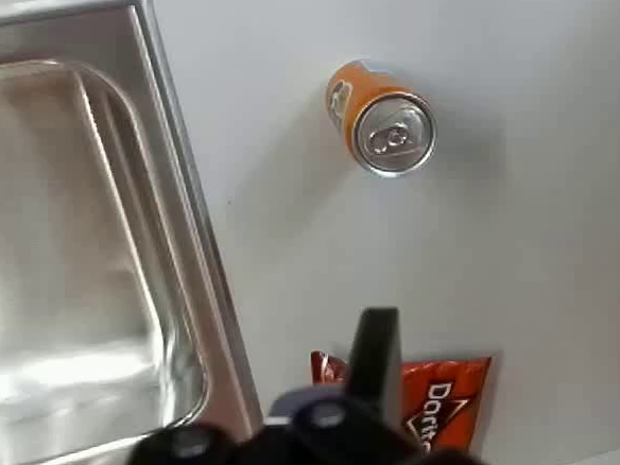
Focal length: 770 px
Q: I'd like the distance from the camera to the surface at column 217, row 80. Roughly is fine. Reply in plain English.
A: The camera is 55 cm from the surface at column 217, row 80.
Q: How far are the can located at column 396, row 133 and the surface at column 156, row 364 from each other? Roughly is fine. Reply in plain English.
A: Around 35 cm.
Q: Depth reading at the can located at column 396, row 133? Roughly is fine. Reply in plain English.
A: Roughly 47 cm from the viewpoint.
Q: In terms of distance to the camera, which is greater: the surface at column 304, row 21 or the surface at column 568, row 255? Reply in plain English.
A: The surface at column 568, row 255 is the farther one.
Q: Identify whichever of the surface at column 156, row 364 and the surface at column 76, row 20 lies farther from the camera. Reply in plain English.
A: The surface at column 156, row 364 is further away.
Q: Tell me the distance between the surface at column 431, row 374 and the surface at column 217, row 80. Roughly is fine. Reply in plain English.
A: Best guess: 28 cm.
